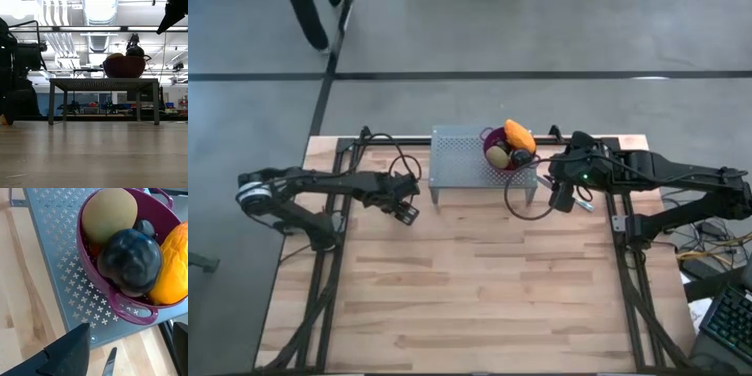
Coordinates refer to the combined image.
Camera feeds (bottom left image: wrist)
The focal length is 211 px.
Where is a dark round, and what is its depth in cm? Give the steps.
Location: (130, 260)
Edges: (106, 244), (156, 278)
Span in pixels = sqrt((156 - 106)^2 + (278 - 244)^2) = 60 px
Real span ≈ 5.0 cm
Distance from the camera = focal length * real span / span in pixels = 211 * 5.0 / 60 = 17.6 cm
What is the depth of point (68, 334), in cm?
9.1
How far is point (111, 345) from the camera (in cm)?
39.1
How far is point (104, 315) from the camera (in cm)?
25.5
